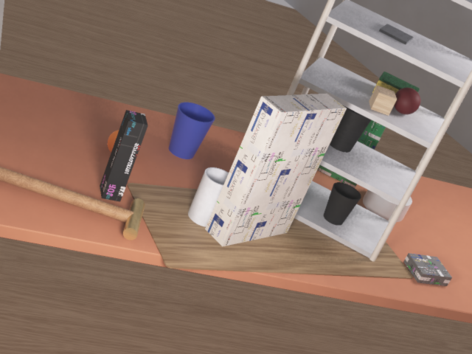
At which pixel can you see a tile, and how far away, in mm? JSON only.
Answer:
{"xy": [396, 34], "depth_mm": 1824}

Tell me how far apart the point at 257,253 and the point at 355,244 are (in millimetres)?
266

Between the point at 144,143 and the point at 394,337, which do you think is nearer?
the point at 144,143

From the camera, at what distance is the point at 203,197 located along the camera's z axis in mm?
1767

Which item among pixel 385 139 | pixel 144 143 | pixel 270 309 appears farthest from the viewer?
pixel 385 139

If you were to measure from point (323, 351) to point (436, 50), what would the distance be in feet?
5.162

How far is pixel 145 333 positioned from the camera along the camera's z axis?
2884 mm

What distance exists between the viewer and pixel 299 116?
5.442ft

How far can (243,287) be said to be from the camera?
130.07 inches

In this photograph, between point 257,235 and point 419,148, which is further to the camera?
point 419,148

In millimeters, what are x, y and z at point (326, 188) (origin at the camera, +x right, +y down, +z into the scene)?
(214, 27, 2113)

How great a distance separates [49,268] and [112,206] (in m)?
1.380

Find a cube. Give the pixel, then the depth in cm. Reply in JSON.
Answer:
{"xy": [383, 100], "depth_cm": 182.5}

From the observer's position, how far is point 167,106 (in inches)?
172.59

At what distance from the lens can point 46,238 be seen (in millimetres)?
1592

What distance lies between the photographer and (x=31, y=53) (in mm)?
4331

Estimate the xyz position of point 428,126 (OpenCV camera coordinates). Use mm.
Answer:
(406, -106, 1876)

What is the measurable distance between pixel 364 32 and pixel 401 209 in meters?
0.375

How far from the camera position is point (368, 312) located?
3472 millimetres
